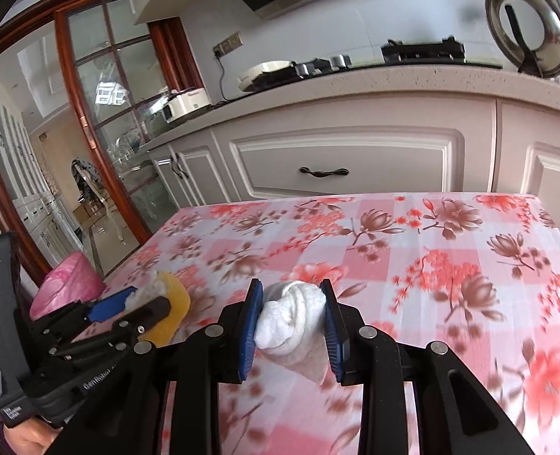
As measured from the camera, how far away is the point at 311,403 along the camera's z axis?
0.493 feet

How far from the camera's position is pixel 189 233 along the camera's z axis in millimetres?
459

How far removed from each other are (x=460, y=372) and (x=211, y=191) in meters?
0.966

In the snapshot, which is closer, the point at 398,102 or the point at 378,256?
the point at 378,256

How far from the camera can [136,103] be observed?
3.850 feet

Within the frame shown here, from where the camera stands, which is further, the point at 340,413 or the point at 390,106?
the point at 390,106

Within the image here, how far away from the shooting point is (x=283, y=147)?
0.550 metres

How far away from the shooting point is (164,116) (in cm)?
114.8

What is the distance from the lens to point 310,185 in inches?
22.53

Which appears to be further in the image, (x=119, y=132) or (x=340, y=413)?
(x=119, y=132)

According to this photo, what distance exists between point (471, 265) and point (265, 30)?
4.026 feet

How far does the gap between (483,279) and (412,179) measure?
0.260 meters

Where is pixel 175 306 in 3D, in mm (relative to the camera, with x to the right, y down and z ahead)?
(-85, 64, 172)

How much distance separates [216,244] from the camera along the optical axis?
390 mm

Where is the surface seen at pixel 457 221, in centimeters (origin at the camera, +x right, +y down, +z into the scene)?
(23.6, -0.8, 25.2)

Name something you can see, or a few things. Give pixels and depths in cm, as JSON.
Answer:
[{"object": "crumpled white tissue", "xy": [291, 321], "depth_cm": 9.4}]

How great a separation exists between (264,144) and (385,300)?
0.495m

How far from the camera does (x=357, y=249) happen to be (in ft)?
0.914
